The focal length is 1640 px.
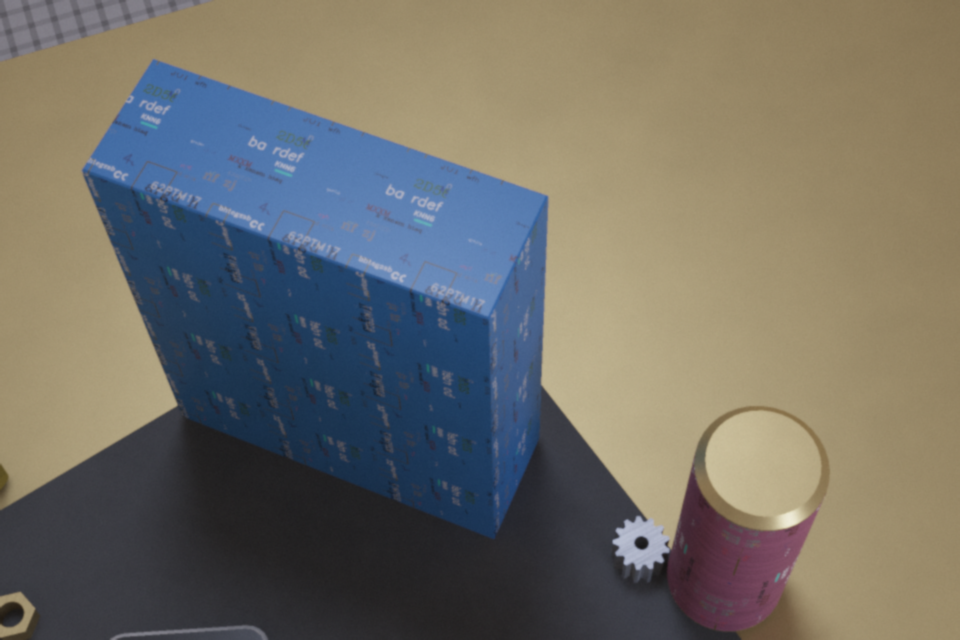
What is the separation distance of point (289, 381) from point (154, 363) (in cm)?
13.7

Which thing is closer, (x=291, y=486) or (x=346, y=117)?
(x=291, y=486)

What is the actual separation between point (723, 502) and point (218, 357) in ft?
0.755

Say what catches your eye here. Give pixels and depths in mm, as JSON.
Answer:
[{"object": "nut", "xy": [27, 621], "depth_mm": 745}, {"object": "can", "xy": [745, 516], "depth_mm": 633}]

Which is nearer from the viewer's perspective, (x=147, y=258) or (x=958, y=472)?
(x=147, y=258)

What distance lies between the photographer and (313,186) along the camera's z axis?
1.995 feet

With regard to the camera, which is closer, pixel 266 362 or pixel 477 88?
pixel 266 362

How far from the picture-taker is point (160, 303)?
69.2 cm

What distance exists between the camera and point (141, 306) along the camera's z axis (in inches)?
27.70

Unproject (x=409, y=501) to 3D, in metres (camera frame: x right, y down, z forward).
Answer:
(-0.033, 0.085, 0.774)

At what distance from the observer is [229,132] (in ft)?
2.035

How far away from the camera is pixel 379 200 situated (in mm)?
605

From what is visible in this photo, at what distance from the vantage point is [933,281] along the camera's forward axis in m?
0.834

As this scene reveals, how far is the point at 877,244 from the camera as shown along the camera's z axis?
2.771 feet

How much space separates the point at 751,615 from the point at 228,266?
280 millimetres

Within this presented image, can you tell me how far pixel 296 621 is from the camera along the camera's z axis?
0.753 meters

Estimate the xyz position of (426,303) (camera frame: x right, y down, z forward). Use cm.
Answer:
(-1.9, -0.6, 59.0)

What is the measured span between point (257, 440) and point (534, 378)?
151mm
